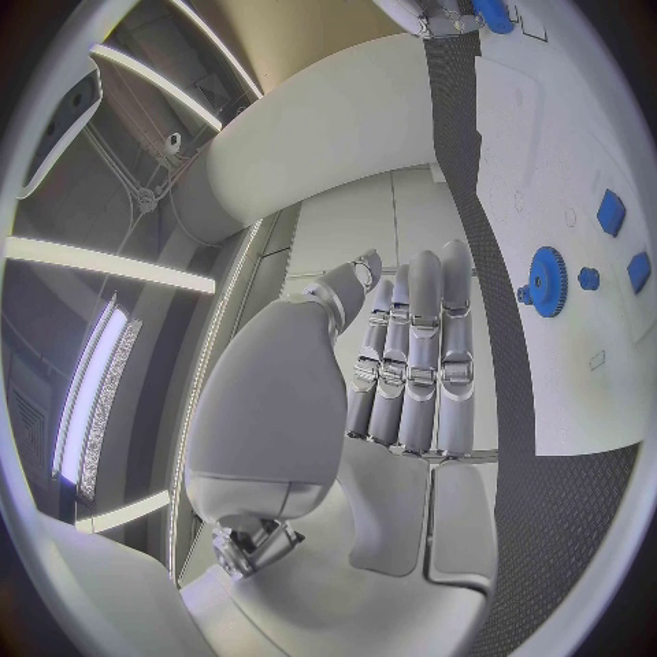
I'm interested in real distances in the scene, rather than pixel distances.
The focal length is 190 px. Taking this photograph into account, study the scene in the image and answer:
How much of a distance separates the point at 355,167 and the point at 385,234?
42.9cm

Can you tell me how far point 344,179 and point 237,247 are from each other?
110.8 centimetres

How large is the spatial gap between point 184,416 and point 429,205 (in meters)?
2.32

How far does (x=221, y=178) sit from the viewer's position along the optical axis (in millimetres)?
1176

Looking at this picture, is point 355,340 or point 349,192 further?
point 349,192

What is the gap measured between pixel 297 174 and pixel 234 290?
3.482 ft

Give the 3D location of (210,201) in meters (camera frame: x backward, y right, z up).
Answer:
(-1.306, -1.090, 0.924)

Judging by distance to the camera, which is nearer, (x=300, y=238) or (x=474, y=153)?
(x=474, y=153)

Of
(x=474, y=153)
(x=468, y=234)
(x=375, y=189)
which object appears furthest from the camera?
(x=375, y=189)

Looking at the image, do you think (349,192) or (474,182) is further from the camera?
(349,192)

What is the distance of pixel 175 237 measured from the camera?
1314 millimetres

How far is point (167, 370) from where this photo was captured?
130.1 centimetres

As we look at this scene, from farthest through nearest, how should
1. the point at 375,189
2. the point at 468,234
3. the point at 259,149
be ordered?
the point at 375,189 → the point at 259,149 → the point at 468,234

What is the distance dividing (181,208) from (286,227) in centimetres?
111.7

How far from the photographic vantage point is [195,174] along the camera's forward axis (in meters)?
1.18

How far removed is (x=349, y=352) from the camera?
1033mm

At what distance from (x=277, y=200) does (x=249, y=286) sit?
78.2 centimetres

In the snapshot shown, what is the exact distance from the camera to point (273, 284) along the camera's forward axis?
1648 mm

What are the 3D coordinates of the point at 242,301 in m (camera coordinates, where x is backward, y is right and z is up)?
(-1.739, -0.895, 0.235)

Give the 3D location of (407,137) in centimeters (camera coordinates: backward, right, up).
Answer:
(-87.6, 47.1, 97.3)

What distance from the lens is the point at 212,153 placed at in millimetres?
1073

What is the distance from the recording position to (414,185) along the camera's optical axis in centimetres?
127.5

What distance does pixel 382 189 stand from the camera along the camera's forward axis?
1377 millimetres
